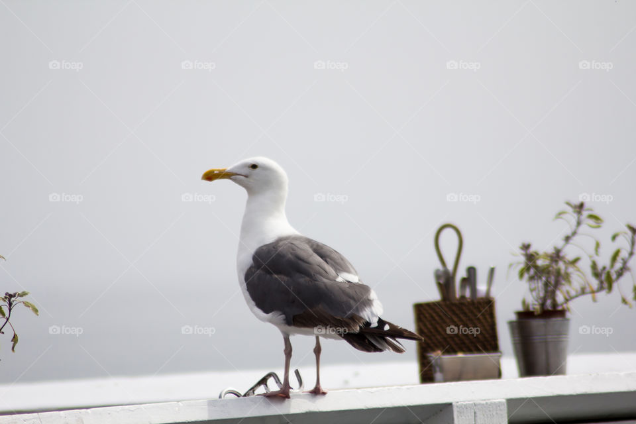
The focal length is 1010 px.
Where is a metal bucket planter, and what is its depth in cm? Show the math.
Position in the image: (540, 345)
Opposite edges: (531, 318), (550, 375)
Size in pixels = √((550 − 531)² + (375 − 318)²) = 60 px
Physical size ≈ 12.4 cm
Depth = focal length × physical size ÷ size in pixels = 1010 × 12.4 ÷ 60 = 208.7 cm
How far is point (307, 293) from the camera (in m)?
1.749
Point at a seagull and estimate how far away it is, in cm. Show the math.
Position in the image: (301, 274)
Opposite edges: (225, 169), (360, 350)
Size in pixels = √((360 − 225)² + (350 − 169)²) = 226 px
Physical size ≈ 40.0 cm
Depth = focal length × physical size ÷ size in pixels = 1010 × 40.0 ÷ 226 = 178.8 cm
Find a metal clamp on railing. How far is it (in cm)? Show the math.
Position in the image: (263, 385)
Opposite edges: (218, 395), (302, 377)
Size in pixels = √((302 − 218)² + (395 − 377)²) = 86 px
Physical size ≈ 15.2 cm
Depth = focal length × physical size ÷ size in pixels = 1010 × 15.2 ÷ 86 = 178.5 cm
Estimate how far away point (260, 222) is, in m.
1.934
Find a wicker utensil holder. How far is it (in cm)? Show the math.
Position in the image: (454, 330)
Opposite edges: (417, 343), (494, 316)
Size in pixels = √((494 − 417)² + (343 − 316)²) = 82 px
Physical size ≈ 16.6 cm
Depth = focal length × physical size ÷ size in pixels = 1010 × 16.6 ÷ 82 = 204.5 cm
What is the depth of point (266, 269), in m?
1.816
